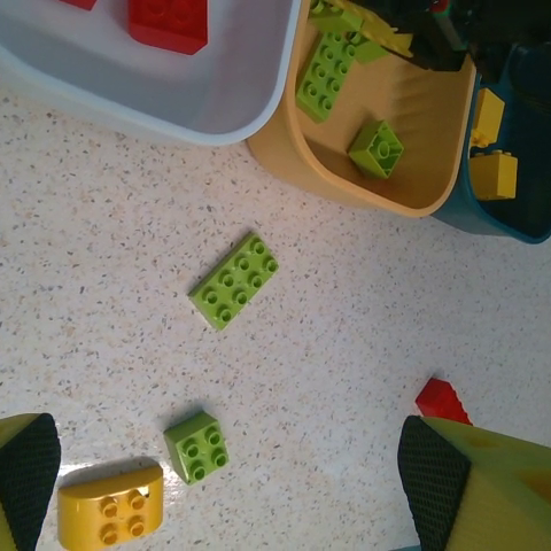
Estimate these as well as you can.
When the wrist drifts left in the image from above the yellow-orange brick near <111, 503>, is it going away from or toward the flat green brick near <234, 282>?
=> Away from
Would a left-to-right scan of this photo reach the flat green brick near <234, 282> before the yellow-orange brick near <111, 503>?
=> No
